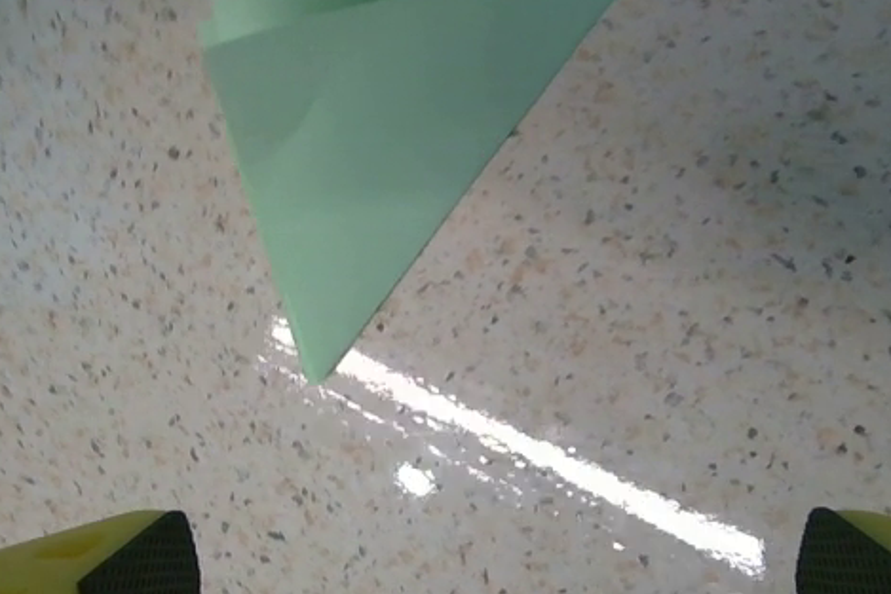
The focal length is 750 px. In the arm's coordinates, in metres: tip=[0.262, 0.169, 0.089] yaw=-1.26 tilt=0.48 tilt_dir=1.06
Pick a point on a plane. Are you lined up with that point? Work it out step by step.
Plane: pixel (392, 57)
Spot straight below the gripper: (617, 384)
Gap right in the image ≈ -0.055 m
Gap up in the image ≈ 0.075 m
Image right, in the arm's axes = (cos(yaw), sin(yaw)) = (cos(-1.26), sin(-1.26)) = (0.306, -0.952)
Image up, in the arm's axes = (-sin(yaw), cos(yaw)) = (0.952, 0.306)
Move = gap right × image right + gap up × image up = -0.055 × (0.306, -0.952) + 0.075 × (0.952, 0.306) = (0.055, 0.075) m
New position = tip + move = (0.262, 0.169) + (0.055, 0.075) = (0.317, 0.244) m
Distance to move = √(0.055² + 0.075²) = 0.093 m
Lined up (within 0.02 m)? 0.093 ≥ 0.02, so no
